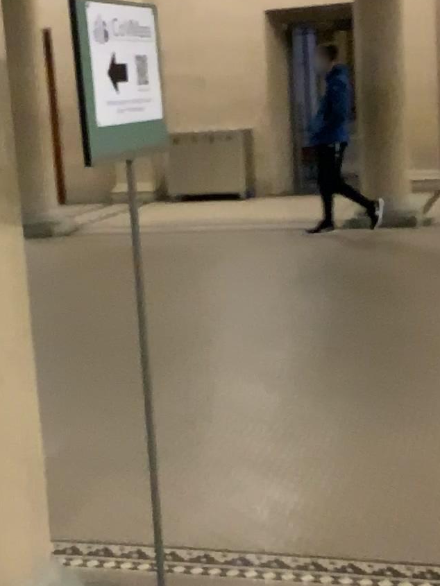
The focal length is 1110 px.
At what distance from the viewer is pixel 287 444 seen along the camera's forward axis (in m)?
4.93

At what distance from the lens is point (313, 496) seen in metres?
4.32

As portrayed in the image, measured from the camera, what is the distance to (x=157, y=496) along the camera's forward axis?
4475mm

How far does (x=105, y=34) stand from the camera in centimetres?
271
